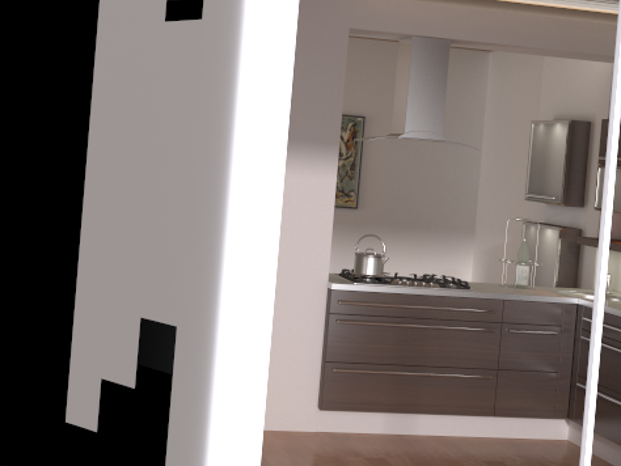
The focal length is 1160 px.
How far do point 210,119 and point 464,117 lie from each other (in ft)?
23.7

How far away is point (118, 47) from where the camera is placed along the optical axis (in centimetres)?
319

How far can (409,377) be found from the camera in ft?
23.3

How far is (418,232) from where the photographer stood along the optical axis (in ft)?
33.6

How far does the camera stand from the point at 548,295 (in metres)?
7.37

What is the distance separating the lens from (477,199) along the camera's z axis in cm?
1036

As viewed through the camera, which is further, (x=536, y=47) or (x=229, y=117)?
(x=536, y=47)

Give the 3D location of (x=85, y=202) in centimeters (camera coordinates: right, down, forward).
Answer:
(-62, -9, 320)

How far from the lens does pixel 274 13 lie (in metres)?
3.31

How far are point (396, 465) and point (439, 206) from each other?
415 centimetres

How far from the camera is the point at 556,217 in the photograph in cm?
857

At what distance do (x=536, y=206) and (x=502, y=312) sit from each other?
1892 mm

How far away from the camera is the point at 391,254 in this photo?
1020cm

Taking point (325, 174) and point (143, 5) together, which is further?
point (325, 174)

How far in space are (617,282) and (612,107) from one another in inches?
179

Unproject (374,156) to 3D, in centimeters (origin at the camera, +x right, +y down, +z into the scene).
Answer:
(55, -67, 1009)

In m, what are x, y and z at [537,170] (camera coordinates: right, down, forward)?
(1.65, -0.46, 8.54)

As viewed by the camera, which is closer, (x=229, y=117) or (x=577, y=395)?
(x=229, y=117)

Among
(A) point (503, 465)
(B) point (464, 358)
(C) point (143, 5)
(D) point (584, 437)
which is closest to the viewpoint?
(C) point (143, 5)

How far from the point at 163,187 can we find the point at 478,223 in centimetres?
731

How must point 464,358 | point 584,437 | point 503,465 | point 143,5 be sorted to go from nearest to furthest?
point 143,5 < point 584,437 < point 503,465 < point 464,358

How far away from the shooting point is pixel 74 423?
3.25m

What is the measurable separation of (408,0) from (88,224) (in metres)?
4.23
